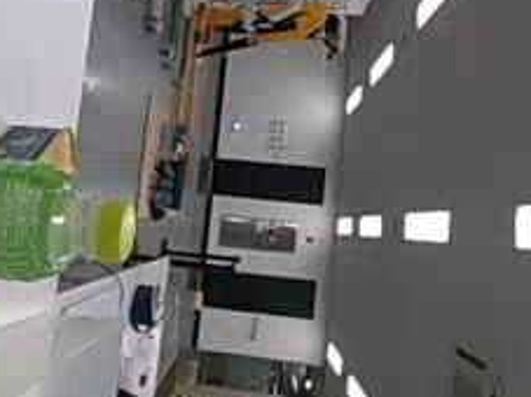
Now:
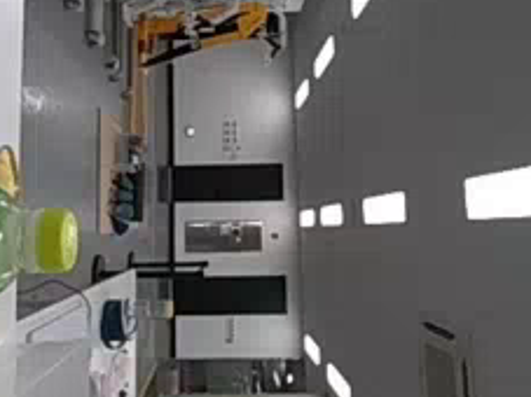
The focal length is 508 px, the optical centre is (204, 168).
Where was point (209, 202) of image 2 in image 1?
[247, 198]
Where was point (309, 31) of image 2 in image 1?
[370, 36]
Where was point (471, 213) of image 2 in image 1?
[519, 242]
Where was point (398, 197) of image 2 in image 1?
[443, 216]
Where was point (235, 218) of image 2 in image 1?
[271, 217]
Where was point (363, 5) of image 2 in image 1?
[429, 15]
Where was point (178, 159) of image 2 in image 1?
[221, 153]
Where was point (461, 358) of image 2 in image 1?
[491, 390]
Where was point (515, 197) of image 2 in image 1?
out of view
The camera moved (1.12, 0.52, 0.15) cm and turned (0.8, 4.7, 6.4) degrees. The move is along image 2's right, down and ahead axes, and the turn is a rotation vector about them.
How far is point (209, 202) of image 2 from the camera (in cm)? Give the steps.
In image 1: (247, 198)
Lens distortion: small
With the camera's turn undone = (247, 198) rotated by (-0.8, -4.7, -6.4) degrees = (209, 202)
Disparity in x = 209 - 209 = 0 px, too small to triangulate
Depth by eye ~ 978.5 cm
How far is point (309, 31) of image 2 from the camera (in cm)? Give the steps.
In image 1: (370, 36)
Lens distortion: small
With the camera's turn undone = (370, 36) rotated by (-0.8, -4.7, -6.4) degrees = (310, 31)
Disparity in x = 310 - 309 = 1 px, too small to triangulate
Depth by eye ~ 874.4 cm
